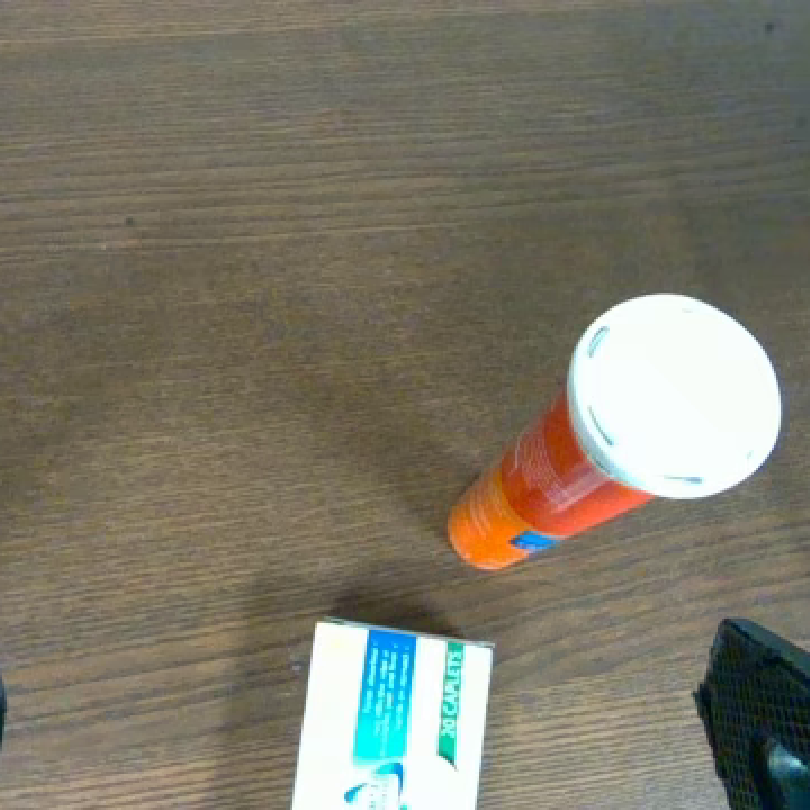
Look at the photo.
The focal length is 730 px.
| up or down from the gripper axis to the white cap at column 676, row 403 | Up |
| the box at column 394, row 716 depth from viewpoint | 0.199 m |
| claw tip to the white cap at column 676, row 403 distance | 0.065 m |
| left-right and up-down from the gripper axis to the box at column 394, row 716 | Right 0.010 m and down 0.091 m |
